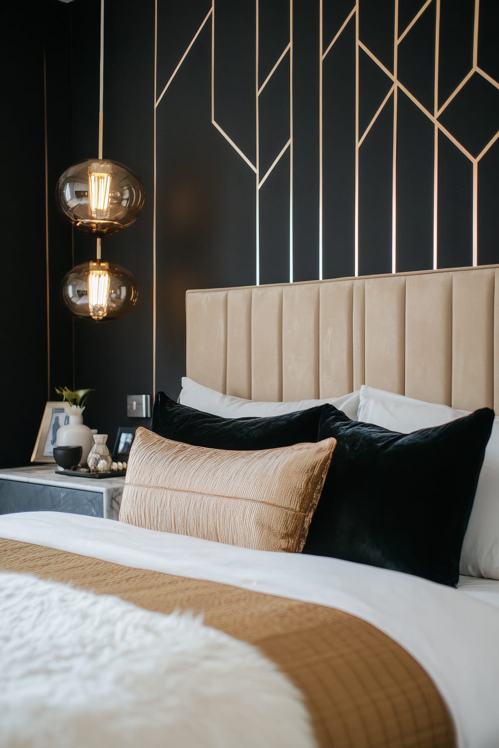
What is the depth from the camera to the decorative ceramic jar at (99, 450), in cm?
281.1
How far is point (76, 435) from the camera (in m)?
2.982
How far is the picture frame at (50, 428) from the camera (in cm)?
323.0
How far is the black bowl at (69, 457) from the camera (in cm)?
288.1
